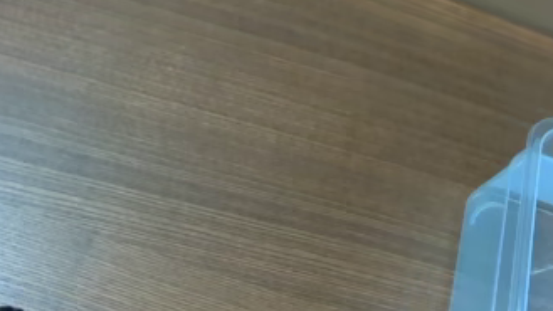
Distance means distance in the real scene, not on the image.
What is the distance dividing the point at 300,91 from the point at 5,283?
0.230 m

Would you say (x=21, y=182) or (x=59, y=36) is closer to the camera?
(x=21, y=182)

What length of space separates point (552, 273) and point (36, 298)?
341 millimetres

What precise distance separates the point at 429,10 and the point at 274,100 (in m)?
0.165

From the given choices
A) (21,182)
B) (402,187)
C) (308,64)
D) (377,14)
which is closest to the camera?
(21,182)

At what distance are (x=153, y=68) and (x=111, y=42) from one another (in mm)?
36

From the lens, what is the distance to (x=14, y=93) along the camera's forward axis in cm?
37.0

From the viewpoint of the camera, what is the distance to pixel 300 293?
1.148ft

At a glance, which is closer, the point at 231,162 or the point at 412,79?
the point at 231,162

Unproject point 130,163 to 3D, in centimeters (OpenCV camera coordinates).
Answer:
(-9.7, 0.5, 36.5)

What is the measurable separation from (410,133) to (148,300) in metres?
0.219

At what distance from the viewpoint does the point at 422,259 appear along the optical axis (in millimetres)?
372

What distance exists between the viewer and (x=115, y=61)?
39.1 cm

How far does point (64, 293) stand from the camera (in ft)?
1.075

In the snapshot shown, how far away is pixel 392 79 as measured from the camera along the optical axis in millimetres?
424

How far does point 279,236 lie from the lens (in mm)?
362

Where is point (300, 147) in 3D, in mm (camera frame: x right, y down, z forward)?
(17, -6, 389)

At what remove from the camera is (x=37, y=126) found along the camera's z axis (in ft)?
1.195

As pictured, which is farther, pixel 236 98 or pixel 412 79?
pixel 412 79

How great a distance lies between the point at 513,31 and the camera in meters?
0.464

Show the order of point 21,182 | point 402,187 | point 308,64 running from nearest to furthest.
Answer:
point 21,182, point 402,187, point 308,64

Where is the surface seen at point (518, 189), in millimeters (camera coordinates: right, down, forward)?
(137, 19, 303)

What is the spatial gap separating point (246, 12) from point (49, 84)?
154 mm
